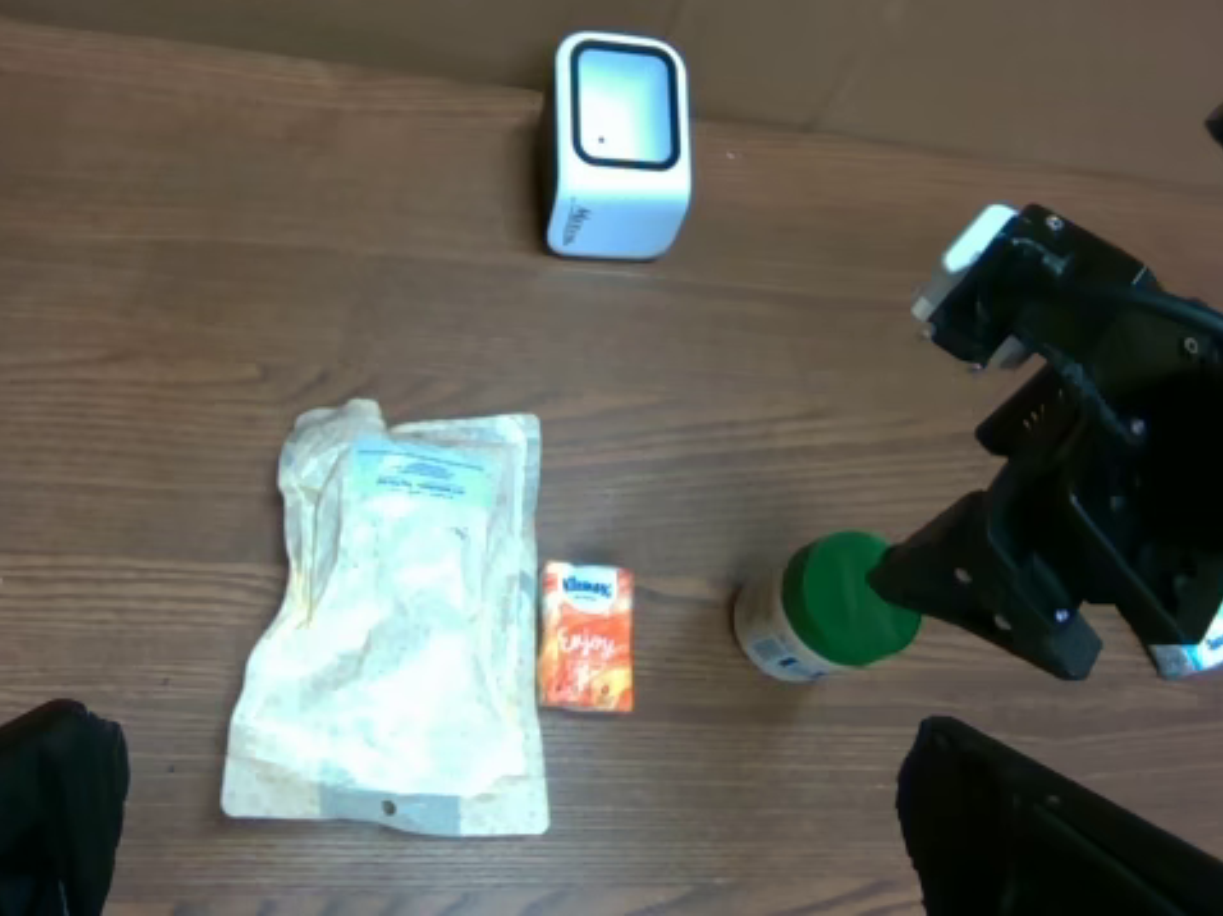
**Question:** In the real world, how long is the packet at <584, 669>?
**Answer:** 7.4 cm

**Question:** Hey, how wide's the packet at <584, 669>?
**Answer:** 4.7 cm

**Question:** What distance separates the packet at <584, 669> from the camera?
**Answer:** 43.1 cm

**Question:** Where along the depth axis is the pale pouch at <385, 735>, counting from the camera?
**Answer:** 40.3 cm

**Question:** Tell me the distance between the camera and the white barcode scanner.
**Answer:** 52.8 cm

